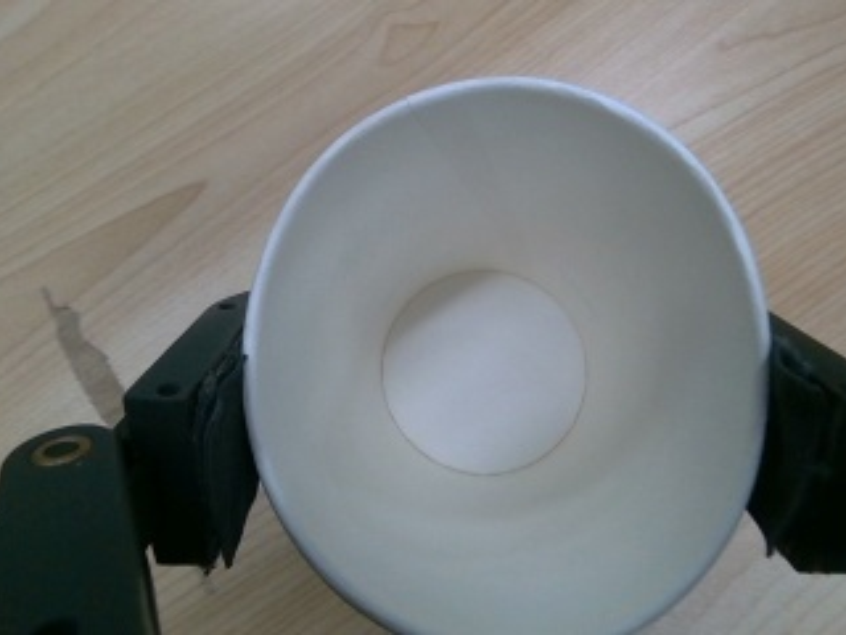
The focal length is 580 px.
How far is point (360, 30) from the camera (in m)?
0.17
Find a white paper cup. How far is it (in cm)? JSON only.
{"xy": [503, 358], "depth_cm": 14.1}
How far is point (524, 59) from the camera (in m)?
0.17
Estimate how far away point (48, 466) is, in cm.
6.4
